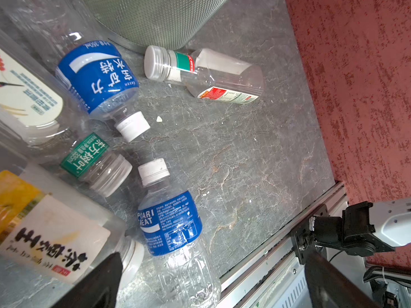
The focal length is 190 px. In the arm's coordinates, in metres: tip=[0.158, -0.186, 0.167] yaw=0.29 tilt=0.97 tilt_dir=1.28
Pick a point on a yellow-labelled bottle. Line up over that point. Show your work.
Yellow-labelled bottle: pixel (27, 229)
Going straight down, the gripper lands at: (132, 240)
Error right in the image ≈ -0.076 m
Error up in the image ≈ 0.014 m
Image right, in the arm's axes = (cos(yaw), sin(yaw)) = (cos(0.29), sin(0.29)) = (0.958, 0.286)
Image up, in the arm's axes = (-sin(yaw), cos(yaw)) = (-0.286, 0.958)
Move = error right × image right + error up × image up = -0.076 × (0.958, 0.286) + 0.014 × (-0.286, 0.958) = (-0.077, -0.008) m
Goal = tip + move = (0.158, -0.186) + (-0.077, -0.008) = (0.081, -0.194) m
Length of the move = √((-0.077)² + (-0.008)²) = 0.077 m
Lined up before the move (within 0.02 m)? 0.077 ≥ 0.02, so no
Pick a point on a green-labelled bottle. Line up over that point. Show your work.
Green-labelled bottle: pixel (92, 161)
Going straight down, the gripper lands at: (132, 240)
Error right in the image ≈ -0.045 m
Error up in the image ≈ 0.066 m
Image right, in the arm's axes = (cos(yaw), sin(yaw)) = (cos(0.29), sin(0.29)) = (0.958, 0.286)
Image up, in the arm's axes = (-sin(yaw), cos(yaw)) = (-0.286, 0.958)
Move = error right × image right + error up × image up = -0.045 × (0.958, 0.286) + 0.066 × (-0.286, 0.958) = (-0.062, 0.050) m
Goal = tip + move = (0.158, -0.186) + (-0.062, 0.050) = (0.096, -0.136) m
Length of the move = √((-0.062)² + 0.050²) = 0.080 m
Lined up before the move (within 0.02 m)? 0.080 ≥ 0.02, so no
